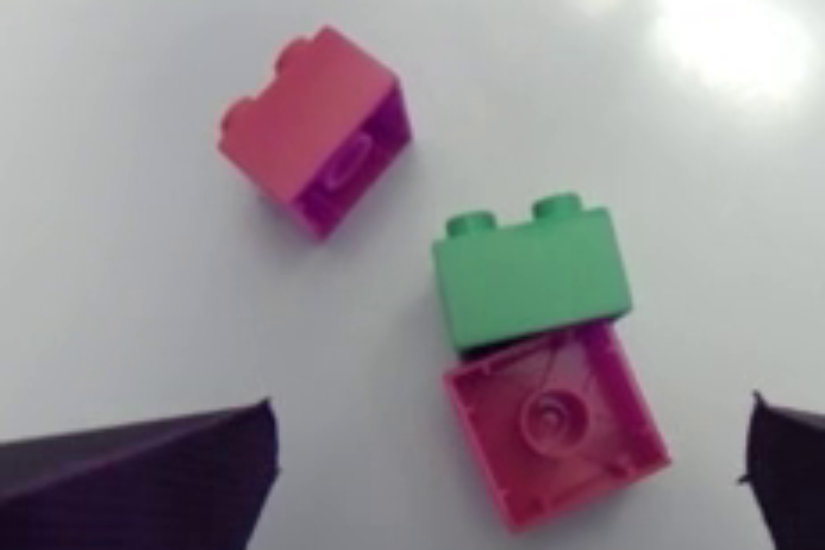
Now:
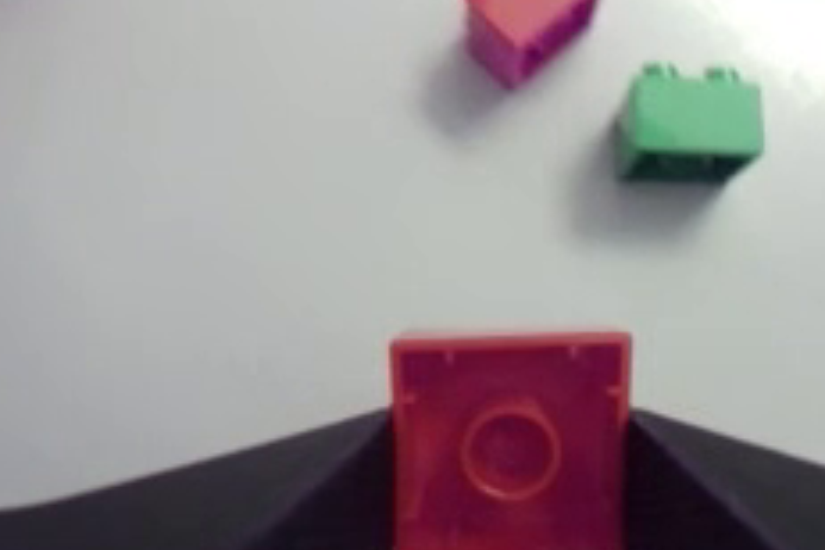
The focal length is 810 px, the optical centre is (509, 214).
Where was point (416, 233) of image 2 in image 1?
hidden
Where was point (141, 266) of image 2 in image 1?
out of view
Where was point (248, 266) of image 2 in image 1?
hidden
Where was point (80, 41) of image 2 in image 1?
out of view
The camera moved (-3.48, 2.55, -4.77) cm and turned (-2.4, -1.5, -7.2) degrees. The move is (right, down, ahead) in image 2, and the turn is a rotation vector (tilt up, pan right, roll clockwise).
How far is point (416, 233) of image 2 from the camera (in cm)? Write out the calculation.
Same point in image 1: hidden, so can't triangulate
Depth by eye ≈ 20.9 cm
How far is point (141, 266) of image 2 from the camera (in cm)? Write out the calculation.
Same point in image 1: out of view, so can't triangulate
Depth by eye ≈ 20.5 cm
